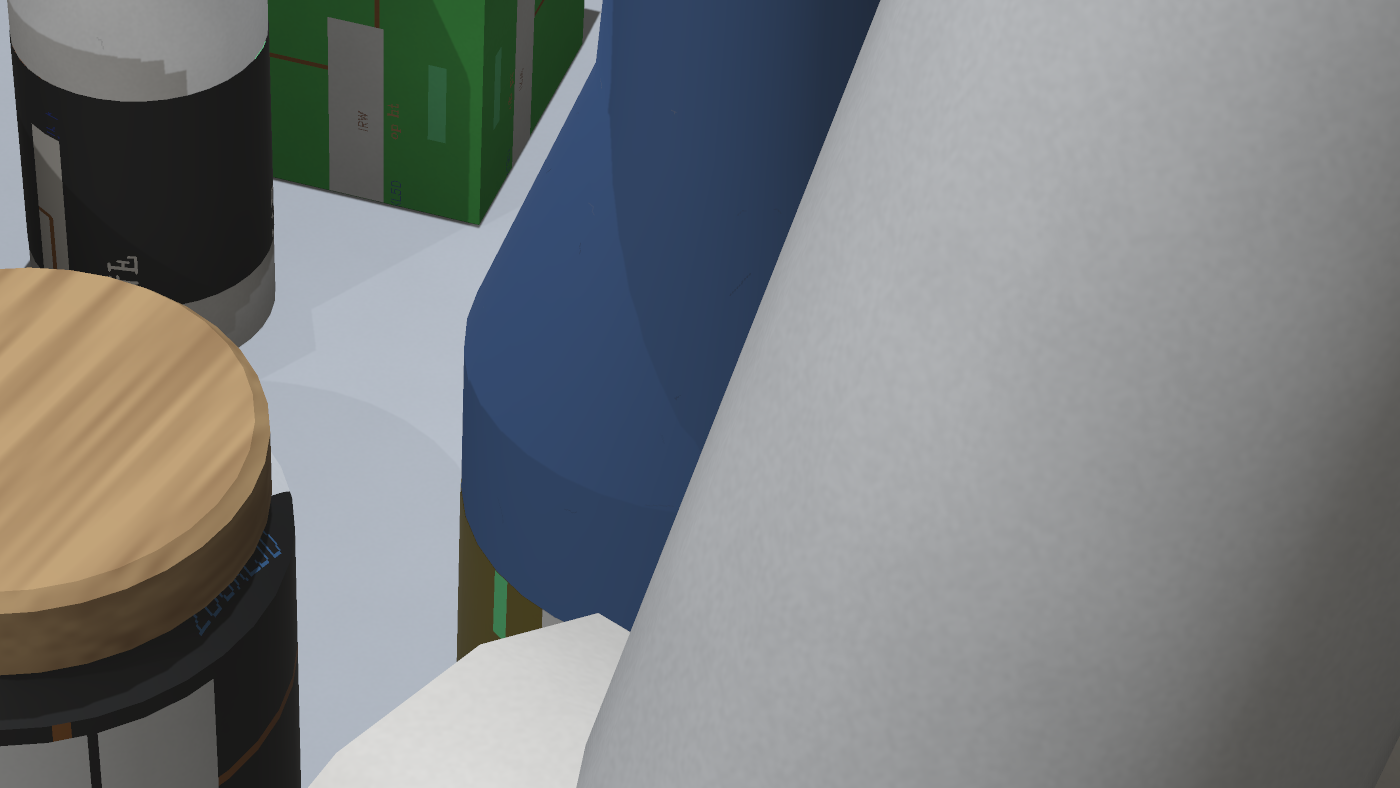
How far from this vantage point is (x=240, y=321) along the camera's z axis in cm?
60.3

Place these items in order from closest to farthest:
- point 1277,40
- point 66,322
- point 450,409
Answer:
point 1277,40 < point 66,322 < point 450,409

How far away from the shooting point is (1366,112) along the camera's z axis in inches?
8.24

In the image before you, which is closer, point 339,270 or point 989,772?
point 989,772

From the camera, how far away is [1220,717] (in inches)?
8.86

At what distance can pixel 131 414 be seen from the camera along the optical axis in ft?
1.460

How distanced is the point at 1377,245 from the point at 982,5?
3.1 cm

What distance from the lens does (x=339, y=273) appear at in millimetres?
624

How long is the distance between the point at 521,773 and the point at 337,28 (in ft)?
1.227

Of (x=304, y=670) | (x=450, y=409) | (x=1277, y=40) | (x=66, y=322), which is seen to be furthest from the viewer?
(x=450, y=409)

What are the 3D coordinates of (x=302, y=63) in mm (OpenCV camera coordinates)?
(-75, -62, 624)

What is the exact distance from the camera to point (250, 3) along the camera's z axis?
0.565m

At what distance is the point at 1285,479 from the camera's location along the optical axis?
0.219 m

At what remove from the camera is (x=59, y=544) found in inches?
16.75

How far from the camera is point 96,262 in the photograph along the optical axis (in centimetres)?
58.4

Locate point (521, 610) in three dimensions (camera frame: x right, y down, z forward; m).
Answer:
(-0.022, 0.026, 0.400)

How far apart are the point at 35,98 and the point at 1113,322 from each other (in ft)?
1.253

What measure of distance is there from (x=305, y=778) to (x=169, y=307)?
3.89 inches

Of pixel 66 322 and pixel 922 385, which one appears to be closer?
pixel 922 385

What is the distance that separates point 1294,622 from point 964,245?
3.4 cm

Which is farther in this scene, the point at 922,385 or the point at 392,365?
the point at 392,365

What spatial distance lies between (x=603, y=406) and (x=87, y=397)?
0.331 feet

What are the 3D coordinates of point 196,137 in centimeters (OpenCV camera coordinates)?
(-8.6, -4.4, 56.9)
